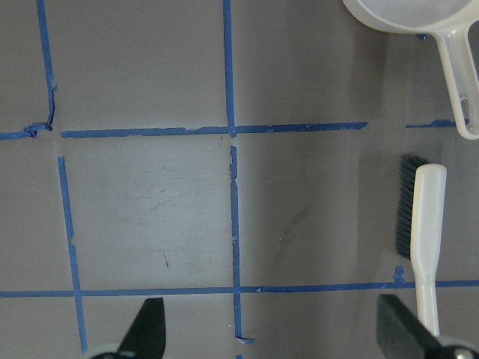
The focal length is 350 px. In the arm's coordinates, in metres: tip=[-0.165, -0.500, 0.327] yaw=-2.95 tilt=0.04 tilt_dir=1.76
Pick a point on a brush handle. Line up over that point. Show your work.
Brush handle: at (429, 182)
Spot straight below the gripper: (252, 184)
Gap right in the picture: about 0.221 m
Gap up in the picture: about 0.007 m
Picture right, in the arm's axes = (cos(yaw), sin(yaw)) = (cos(-2.95), sin(-2.95)) = (-0.982, -0.190)
Picture up, in the arm's axes = (-sin(yaw), cos(yaw)) = (0.190, -0.982)
Move = gap right * picture right + gap up * picture up = 0.221 * (-0.982, -0.190) + 0.007 * (0.190, -0.982) = (-0.216, -0.049) m
Goal = tip + move = (-0.165, -0.500) + (-0.216, -0.049) = (-0.381, -0.549) m
Length of the move = sqrt((-0.216)^2 + (-0.049)^2) = 0.221 m
Lined up before the move (within 0.02 m)? 0.221 >= 0.02, so no
